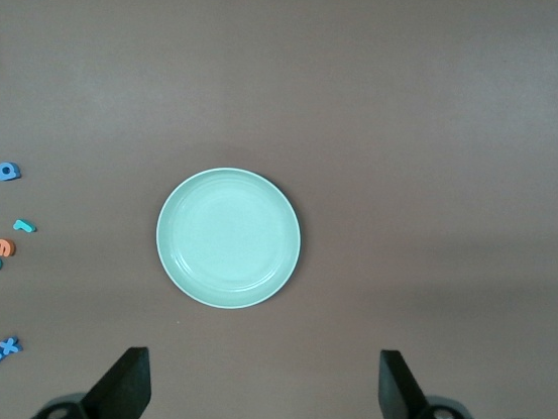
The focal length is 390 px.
**Question:** Calculate the distance from the surface at x=63, y=235 to the surface at x=183, y=186.
**Answer:** 20.6 cm

**Question:** Camera distance of the surface at x=504, y=59?
**Answer:** 50.8 cm

**Question:** Tell me the distance from the camera to the surface at x=311, y=37.
**Answer:** 52.1 cm

**Question:** Less than 100 cm from the camera: is that where the surface at x=41, y=221 is?
**Answer:** Yes

**Question:** Give an estimate of the distance between the surface at x=41, y=221 and the surface at x=8, y=185.
**Answer:** 6.9 cm

**Question:** At what distance from the camera does the surface at x=21, y=382 appear?
**Answer:** 62.4 cm

